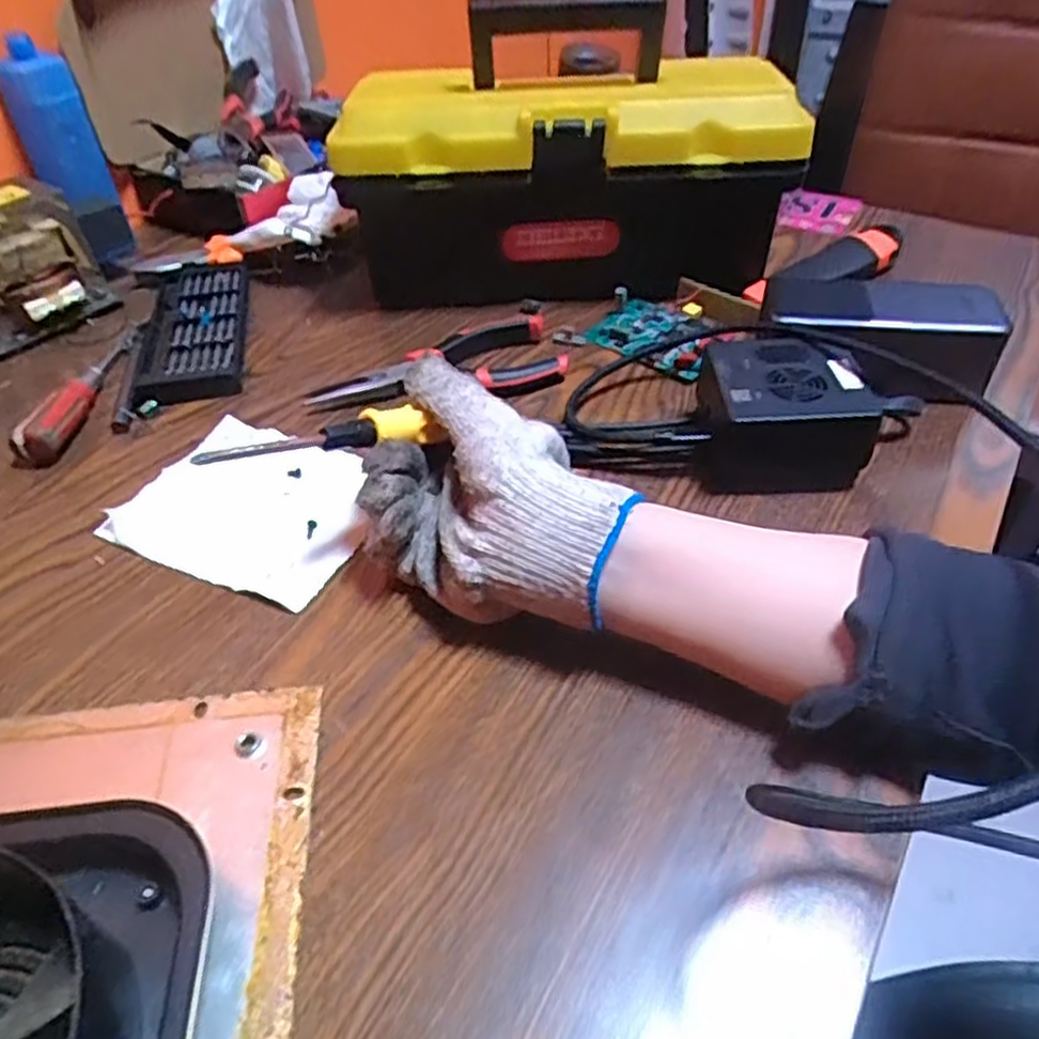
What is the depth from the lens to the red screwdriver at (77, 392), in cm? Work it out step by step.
Edge pixels: (142, 326), (14, 454)
Actual size across the view ≈ 11.6 cm
Size in the image = √((142 - 14)² + (454 - 326)²) = 181 px
Focal length ≈ 790 px
Depth = focal length · actual size / size in the image = 790 · 11.6 / 181 = 50.6 cm
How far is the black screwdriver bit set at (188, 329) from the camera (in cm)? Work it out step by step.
Edge pixels: (189, 267), (188, 401)
Actual size across the view ≈ 9.4 cm
Size in the image = √((189 - 188)² + (401 - 267)²) = 134 px
Depth = focal length · actual size / size in the image = 790 · 9.4 / 134 = 55.4 cm
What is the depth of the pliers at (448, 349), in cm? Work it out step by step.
Edge pixels: (313, 409), (543, 319)
Actual size across the view ≈ 15.4 cm
Size in the image = √((543 - 313)² + (409 - 319)²) = 247 px
Depth = focal length · actual size / size in the image = 790 · 15.4 / 247 = 49.3 cm
